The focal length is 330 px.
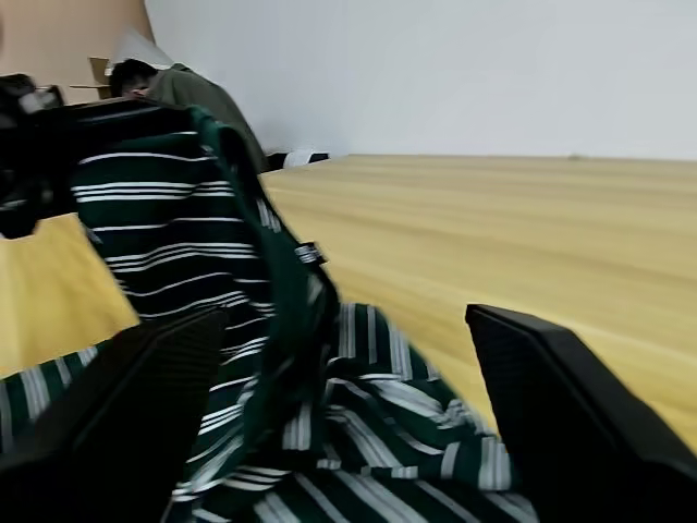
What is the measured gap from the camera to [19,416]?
0.204 m

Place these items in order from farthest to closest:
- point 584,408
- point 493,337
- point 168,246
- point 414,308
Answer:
point 414,308 > point 168,246 > point 493,337 > point 584,408

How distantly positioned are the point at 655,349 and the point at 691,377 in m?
0.024

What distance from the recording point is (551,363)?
62 millimetres

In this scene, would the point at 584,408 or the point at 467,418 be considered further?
the point at 467,418

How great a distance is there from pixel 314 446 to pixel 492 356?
0.114 m

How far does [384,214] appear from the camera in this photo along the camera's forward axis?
480 millimetres

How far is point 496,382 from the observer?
3.30 inches

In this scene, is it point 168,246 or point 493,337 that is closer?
point 493,337

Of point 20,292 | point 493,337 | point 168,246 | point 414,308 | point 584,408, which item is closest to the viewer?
point 584,408

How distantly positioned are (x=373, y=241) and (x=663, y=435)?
0.353 m

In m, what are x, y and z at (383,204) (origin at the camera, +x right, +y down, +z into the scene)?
(0.056, -0.125, 0.524)

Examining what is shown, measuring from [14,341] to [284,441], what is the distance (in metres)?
0.292

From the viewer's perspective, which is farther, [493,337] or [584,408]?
[493,337]

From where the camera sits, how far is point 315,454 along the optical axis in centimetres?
16.1

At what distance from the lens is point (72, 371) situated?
233mm

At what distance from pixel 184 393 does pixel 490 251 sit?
1.039 ft

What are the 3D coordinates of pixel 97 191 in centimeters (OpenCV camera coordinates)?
(-11.5, -4.2, 15.1)

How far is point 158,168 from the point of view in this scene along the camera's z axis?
0.154 m

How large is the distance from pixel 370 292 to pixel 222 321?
20.6 cm

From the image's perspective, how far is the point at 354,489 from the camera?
14.7cm

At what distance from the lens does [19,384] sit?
0.737 feet

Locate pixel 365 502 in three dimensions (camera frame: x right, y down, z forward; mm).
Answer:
(7, 93, 141)
